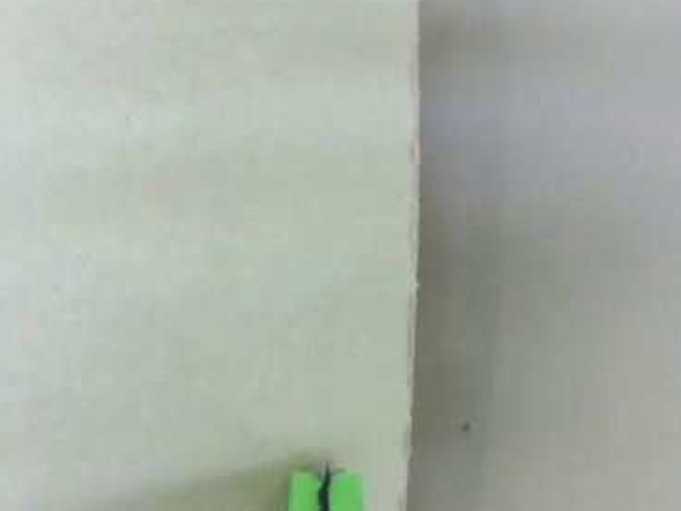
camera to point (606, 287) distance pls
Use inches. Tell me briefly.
Seen from the camera, point (606, 287) lies at a depth of 7.7 inches.

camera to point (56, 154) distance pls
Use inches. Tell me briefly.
Seen from the camera, point (56, 154) lies at a depth of 4.2 inches.

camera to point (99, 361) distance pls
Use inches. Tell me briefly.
Seen from the camera, point (99, 361) lies at a depth of 4.6 inches.

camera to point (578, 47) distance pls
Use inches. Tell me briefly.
Seen from the camera, point (578, 47) lies at a depth of 7.1 inches.

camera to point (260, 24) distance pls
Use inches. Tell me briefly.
Seen from the camera, point (260, 24) lies at a depth of 4.5 inches.

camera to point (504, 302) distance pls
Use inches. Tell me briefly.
Seen from the camera, point (504, 302) lies at a depth of 7.8 inches.

